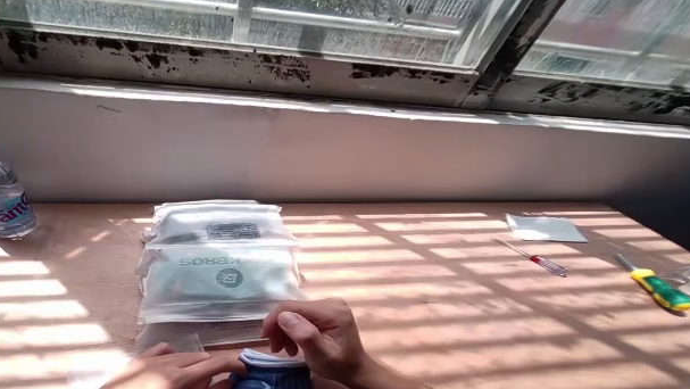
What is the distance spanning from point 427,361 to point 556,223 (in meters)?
0.52

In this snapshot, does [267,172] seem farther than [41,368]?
Yes

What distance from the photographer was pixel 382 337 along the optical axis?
0.43m

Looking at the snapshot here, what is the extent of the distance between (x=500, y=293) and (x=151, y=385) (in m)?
0.51

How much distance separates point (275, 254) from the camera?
42.5cm

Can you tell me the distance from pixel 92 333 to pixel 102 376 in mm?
69

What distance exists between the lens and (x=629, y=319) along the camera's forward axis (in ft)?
1.97

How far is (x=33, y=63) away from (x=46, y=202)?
26.6 centimetres

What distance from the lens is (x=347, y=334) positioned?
0.964 ft

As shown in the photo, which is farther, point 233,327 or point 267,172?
point 267,172

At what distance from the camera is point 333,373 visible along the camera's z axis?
0.903 ft

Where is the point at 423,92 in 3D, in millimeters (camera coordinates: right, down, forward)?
(113, -211, 709)

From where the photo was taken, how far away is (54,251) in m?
0.41

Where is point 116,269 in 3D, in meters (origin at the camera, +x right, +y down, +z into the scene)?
(-0.304, 0.128, 0.411)

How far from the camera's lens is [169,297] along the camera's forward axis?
335 mm

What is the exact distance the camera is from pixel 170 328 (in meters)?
0.34

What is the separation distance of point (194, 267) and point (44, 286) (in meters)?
0.21

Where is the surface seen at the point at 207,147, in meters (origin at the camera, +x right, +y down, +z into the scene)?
(-0.210, -0.098, 0.547)

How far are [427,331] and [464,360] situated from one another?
55 mm

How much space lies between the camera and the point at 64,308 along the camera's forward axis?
13.00 inches

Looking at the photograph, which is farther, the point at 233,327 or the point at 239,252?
the point at 239,252
